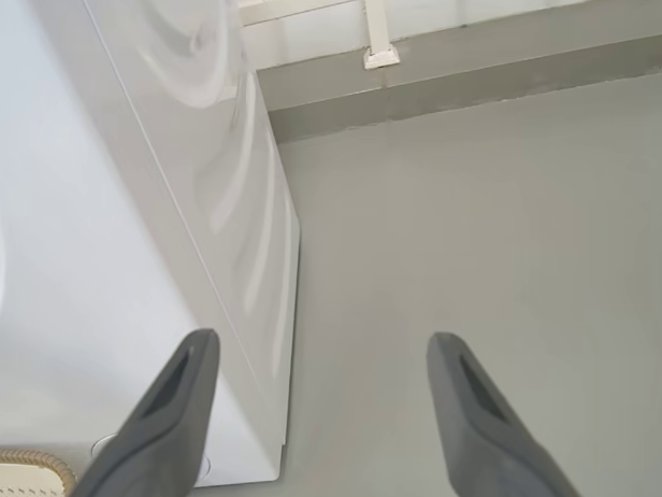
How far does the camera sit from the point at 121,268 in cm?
32.4

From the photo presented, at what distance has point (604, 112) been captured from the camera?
91.4 cm

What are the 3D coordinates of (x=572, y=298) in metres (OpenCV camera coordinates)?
(0.273, 0.058, 0.614)

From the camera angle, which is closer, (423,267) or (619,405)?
(619,405)

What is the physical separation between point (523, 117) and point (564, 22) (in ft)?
0.846

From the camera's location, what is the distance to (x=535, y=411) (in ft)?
1.685

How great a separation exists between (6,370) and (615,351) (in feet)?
1.824

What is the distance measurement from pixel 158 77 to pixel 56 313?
0.172 m

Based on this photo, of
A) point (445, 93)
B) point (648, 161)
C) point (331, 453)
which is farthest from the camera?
point (445, 93)

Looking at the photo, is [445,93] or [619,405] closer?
[619,405]

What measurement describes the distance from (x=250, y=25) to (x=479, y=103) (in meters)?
0.477

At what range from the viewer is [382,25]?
1.019 m

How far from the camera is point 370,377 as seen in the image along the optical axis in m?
0.589

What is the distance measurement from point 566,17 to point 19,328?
110.4 centimetres

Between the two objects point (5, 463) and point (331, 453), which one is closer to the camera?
point (5, 463)

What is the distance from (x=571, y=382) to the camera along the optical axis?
20.92 inches

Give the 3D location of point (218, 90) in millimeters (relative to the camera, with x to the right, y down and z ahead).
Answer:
(-102, -144, 488)

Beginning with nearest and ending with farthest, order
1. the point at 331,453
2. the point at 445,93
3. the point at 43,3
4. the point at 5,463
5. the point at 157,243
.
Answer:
1. the point at 43,3
2. the point at 157,243
3. the point at 5,463
4. the point at 331,453
5. the point at 445,93

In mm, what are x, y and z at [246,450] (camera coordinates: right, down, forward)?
(-72, 174, 452)

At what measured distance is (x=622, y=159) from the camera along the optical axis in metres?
0.799

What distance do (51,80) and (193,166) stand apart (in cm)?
15.0

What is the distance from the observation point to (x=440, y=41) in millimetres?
1110

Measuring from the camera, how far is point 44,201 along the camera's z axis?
29.3 cm
